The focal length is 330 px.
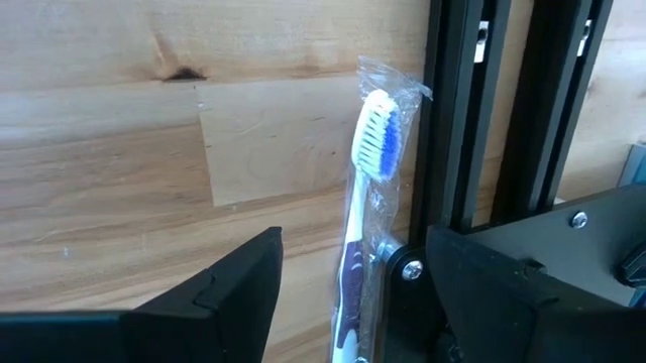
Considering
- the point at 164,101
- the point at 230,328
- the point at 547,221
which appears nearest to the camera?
the point at 230,328

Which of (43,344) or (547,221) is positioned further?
(547,221)

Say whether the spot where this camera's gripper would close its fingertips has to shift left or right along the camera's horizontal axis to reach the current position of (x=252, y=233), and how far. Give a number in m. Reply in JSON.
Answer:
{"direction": "left", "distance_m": 0.039}

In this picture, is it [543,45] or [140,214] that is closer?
[140,214]

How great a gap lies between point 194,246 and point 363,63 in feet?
0.283

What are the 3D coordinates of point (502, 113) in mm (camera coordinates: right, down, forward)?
(83, -33, 156)

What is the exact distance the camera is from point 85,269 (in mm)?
102

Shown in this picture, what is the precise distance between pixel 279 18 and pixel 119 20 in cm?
4.2

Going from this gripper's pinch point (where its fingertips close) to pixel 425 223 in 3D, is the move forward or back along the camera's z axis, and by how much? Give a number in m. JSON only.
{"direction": "forward", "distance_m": 0.037}

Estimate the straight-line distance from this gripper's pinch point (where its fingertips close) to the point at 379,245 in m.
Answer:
0.034

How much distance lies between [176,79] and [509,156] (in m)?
0.154

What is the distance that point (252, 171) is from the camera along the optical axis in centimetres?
11.1

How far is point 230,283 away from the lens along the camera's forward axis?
0.217 feet

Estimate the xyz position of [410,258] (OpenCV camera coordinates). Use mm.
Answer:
(33, 31, 132)

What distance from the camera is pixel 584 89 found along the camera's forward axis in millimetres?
146

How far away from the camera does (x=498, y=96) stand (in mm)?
151

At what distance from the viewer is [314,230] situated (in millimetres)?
130

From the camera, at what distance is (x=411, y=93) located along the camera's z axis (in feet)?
0.408

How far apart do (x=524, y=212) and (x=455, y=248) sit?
0.330 feet

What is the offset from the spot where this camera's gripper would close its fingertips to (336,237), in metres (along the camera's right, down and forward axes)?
(-0.008, 0.005, 0.027)

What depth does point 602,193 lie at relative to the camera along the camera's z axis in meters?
0.178

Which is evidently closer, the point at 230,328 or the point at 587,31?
the point at 230,328

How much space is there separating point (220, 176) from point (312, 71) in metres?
0.046

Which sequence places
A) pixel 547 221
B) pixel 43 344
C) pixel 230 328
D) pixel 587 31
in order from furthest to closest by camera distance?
1. pixel 547 221
2. pixel 587 31
3. pixel 230 328
4. pixel 43 344

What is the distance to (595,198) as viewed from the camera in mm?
172

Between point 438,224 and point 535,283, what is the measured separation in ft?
0.241

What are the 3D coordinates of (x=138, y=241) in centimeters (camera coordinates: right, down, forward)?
(-6.2, 1.9, 10.5)
